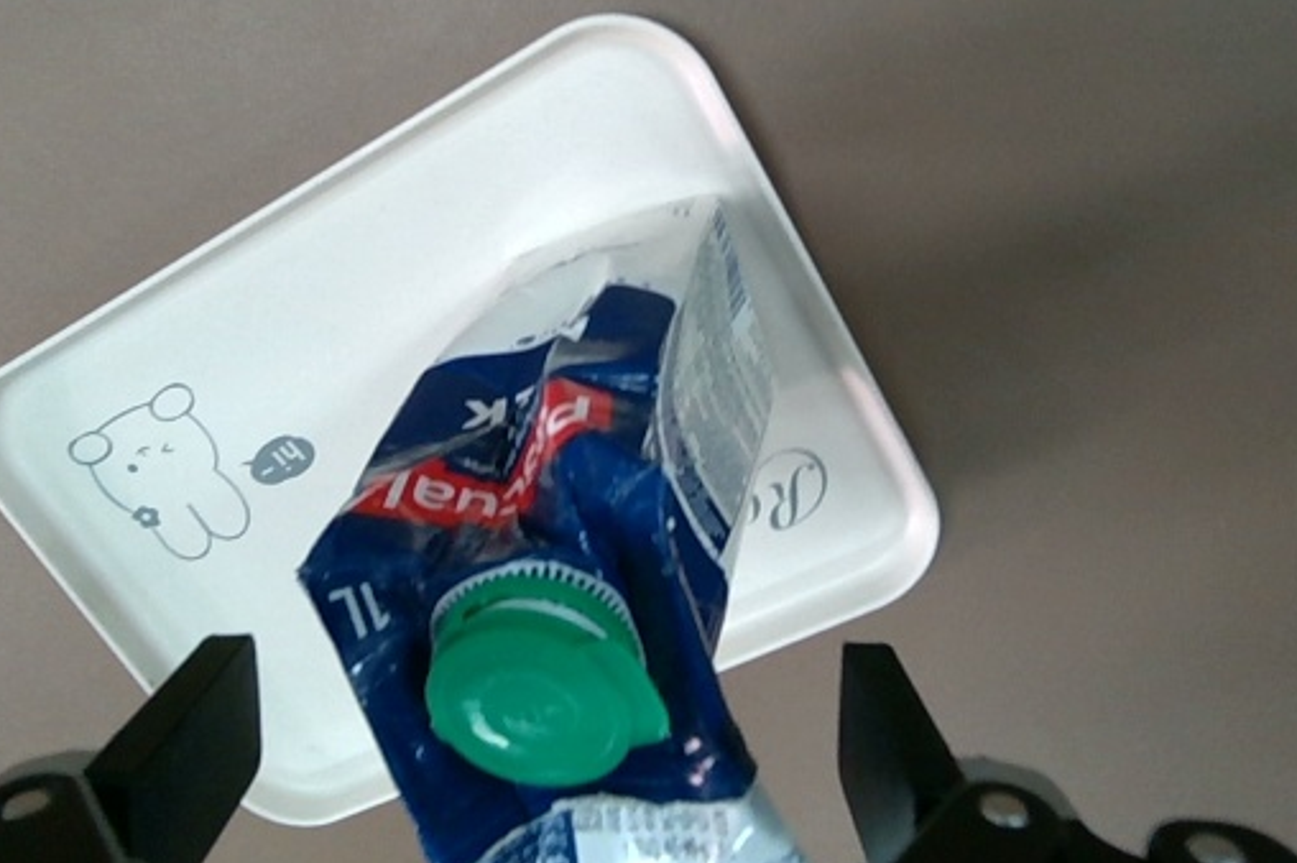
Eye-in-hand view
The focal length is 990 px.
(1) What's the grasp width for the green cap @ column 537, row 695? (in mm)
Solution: 31 millimetres, roughly.
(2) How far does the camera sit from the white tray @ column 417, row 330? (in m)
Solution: Maybe 0.334 metres.
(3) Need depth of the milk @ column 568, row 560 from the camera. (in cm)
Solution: Approximately 13.8 centimetres.
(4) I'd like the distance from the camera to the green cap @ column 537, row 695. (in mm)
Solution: 133 millimetres or so.
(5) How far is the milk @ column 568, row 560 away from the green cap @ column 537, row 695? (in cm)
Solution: roughly 1.8 centimetres
